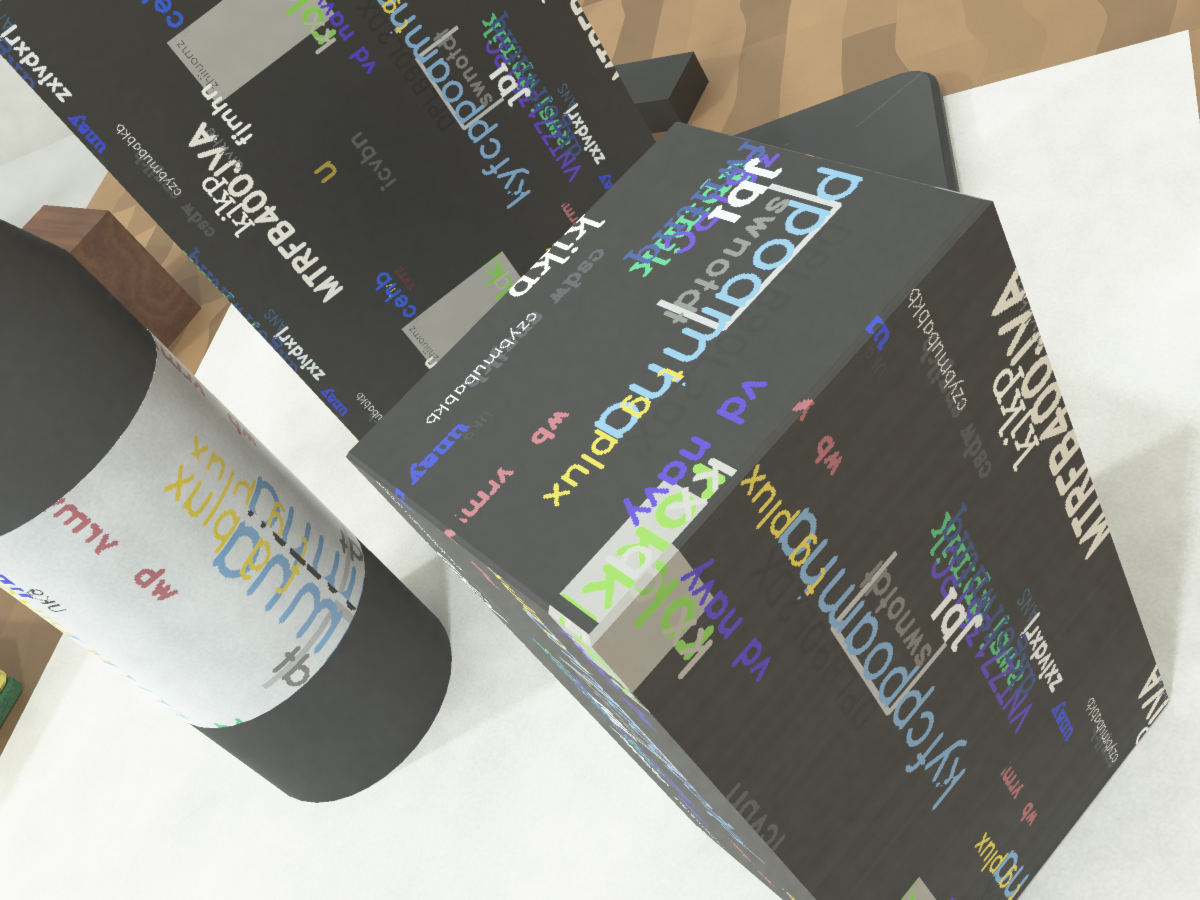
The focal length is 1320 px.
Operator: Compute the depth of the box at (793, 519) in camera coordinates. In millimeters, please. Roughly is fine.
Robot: 162 mm.
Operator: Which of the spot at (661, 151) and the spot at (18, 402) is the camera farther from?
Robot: The spot at (18, 402).
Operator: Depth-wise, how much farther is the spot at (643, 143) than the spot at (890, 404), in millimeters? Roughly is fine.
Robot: 127 mm.
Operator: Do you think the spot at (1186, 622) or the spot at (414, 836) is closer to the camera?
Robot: The spot at (1186, 622).
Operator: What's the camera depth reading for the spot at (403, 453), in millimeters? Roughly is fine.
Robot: 186 mm.
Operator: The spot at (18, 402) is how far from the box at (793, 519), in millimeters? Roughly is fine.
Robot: 154 mm.
